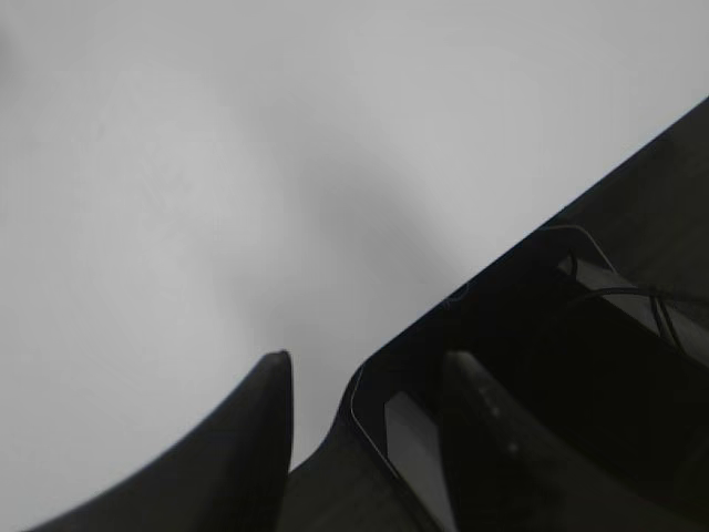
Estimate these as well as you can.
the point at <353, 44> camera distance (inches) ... 13
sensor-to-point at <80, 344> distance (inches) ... 12
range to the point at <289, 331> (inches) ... 12
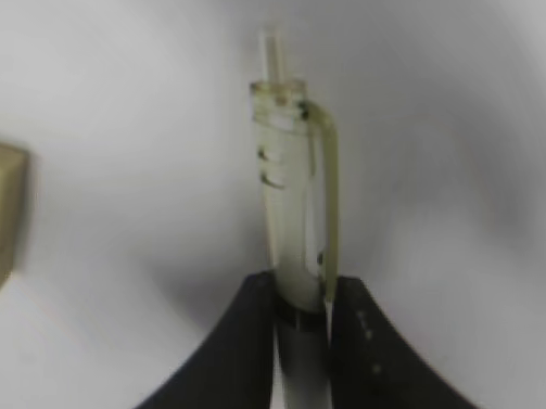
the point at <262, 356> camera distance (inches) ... 4
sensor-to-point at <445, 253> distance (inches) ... 5
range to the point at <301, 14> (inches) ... 4
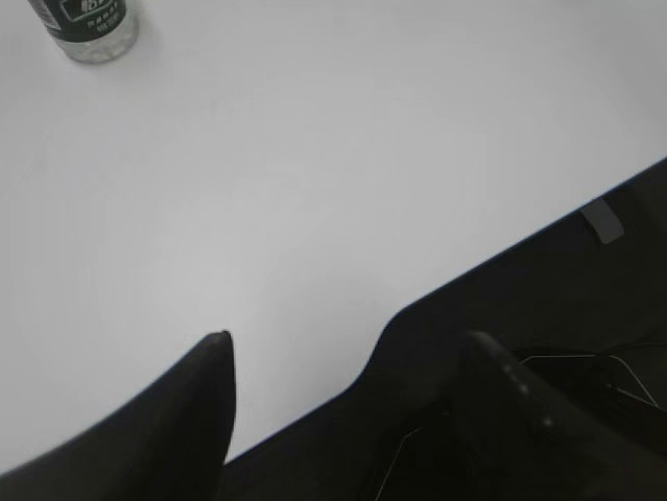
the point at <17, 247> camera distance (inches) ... 13
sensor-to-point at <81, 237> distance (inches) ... 13
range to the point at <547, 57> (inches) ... 15
